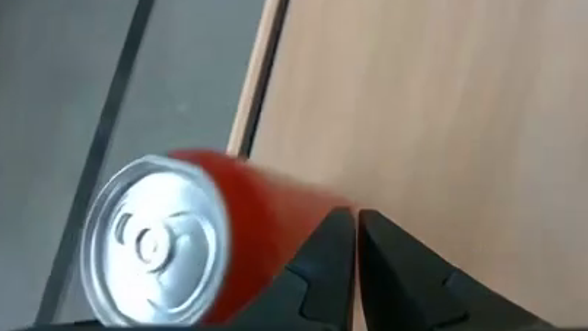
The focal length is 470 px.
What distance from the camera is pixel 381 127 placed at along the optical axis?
24.4 centimetres

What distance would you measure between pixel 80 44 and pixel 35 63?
23.3cm

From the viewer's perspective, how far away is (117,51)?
159.7 centimetres

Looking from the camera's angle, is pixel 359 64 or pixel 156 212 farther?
pixel 359 64

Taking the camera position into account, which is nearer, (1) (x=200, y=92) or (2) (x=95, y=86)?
(1) (x=200, y=92)

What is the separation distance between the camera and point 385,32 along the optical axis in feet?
0.829

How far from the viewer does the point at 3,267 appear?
1.648 meters

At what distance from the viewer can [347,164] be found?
0.812 feet

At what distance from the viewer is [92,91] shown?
1.612 meters

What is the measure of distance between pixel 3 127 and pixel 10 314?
0.676 metres

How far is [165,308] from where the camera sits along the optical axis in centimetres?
13.4

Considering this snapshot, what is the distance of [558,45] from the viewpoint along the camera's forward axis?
215 mm

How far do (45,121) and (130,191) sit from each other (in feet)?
5.757

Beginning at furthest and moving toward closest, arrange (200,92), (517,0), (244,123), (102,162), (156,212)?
(102,162) > (200,92) > (244,123) > (517,0) > (156,212)

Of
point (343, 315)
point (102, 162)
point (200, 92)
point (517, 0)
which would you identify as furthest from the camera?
point (102, 162)

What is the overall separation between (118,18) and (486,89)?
163.2 centimetres

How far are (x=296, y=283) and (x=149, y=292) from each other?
82 mm

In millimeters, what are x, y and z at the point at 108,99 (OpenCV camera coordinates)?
(-611, -218, 1574)

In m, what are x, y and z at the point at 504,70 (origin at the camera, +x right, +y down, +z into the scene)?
(0.102, -0.046, 0.223)

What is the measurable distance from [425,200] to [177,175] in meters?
0.131

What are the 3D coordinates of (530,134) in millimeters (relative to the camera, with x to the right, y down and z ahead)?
(109, -14, 213)

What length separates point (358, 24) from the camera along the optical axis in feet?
0.853

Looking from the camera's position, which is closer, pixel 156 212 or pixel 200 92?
pixel 156 212
